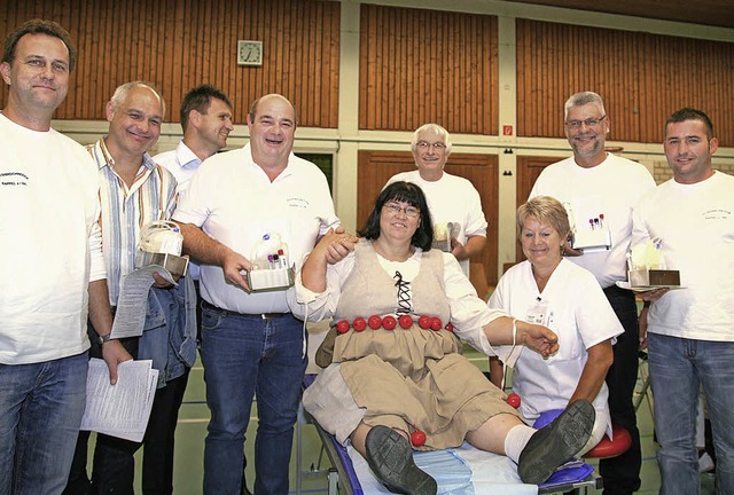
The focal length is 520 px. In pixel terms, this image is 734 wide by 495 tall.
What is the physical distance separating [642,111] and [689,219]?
850 centimetres

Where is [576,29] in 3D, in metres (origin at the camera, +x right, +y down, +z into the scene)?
(3.88, -4.05, 9.61)

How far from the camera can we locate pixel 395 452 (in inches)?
66.2

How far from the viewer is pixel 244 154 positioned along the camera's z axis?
8.62ft

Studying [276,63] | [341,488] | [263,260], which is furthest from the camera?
[276,63]

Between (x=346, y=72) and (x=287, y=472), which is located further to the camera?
(x=346, y=72)

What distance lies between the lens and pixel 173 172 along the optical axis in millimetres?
3207

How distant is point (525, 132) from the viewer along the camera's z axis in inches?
374

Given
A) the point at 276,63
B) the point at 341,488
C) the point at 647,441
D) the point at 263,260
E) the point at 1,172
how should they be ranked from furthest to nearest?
the point at 276,63 > the point at 647,441 > the point at 341,488 > the point at 263,260 > the point at 1,172

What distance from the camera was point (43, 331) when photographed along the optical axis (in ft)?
5.68

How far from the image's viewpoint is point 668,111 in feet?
32.8

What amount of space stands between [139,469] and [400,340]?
2.25m

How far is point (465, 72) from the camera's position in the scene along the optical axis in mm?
9273

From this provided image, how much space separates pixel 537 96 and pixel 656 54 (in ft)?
8.57

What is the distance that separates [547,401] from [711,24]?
10684mm

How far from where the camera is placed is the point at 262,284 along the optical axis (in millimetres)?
2186

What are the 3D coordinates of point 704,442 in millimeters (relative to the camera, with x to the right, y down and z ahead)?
(2347, 1359, 3600)

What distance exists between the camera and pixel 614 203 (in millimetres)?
3045

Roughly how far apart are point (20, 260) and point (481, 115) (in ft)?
28.4

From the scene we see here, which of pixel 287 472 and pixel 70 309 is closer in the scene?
pixel 70 309

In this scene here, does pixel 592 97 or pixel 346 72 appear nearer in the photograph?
pixel 592 97

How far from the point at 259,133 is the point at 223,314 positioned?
2.97 ft

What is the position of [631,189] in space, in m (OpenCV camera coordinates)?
(1.56, -0.34, 3.05)
